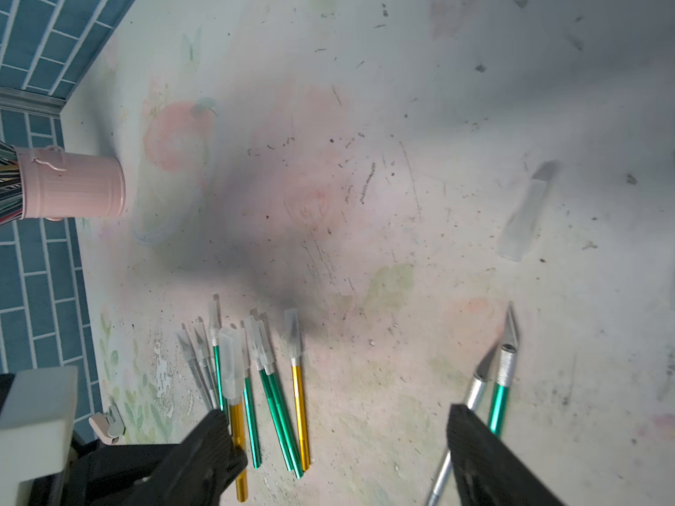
From the look of it, the translucent cap at (292, 322) is twenty-seven centimetres from the camera.
With respect to the fingers, the translucent cap at (292, 322) is located on the left.
